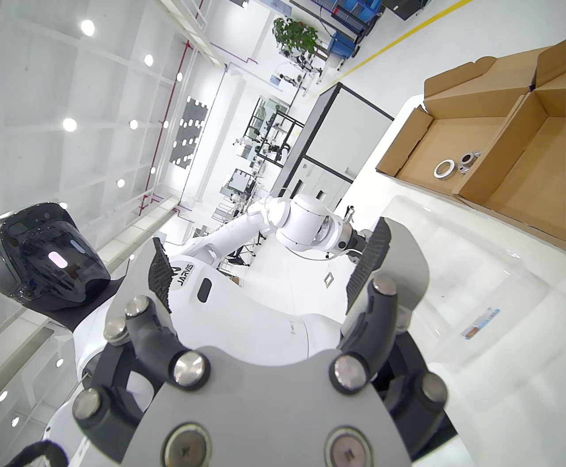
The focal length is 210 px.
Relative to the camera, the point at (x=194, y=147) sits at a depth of 572.5 cm.
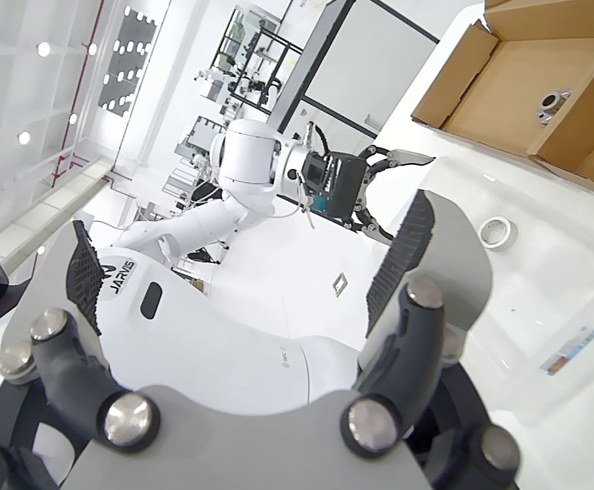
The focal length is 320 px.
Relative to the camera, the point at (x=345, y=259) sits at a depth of 250.9 cm.
